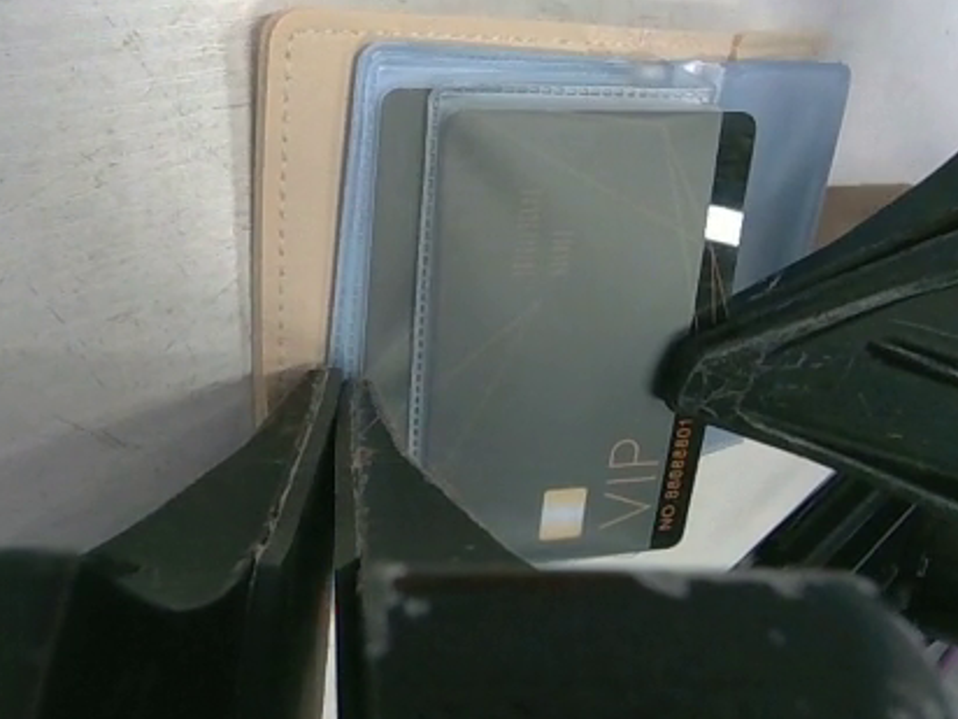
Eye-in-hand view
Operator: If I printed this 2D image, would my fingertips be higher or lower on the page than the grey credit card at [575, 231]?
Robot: lower
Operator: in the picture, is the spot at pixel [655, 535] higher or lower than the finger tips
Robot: lower
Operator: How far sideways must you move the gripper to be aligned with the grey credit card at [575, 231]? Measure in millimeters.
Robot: 40 millimeters right
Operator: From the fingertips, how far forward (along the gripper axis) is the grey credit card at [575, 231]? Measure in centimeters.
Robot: around 2.6 centimeters
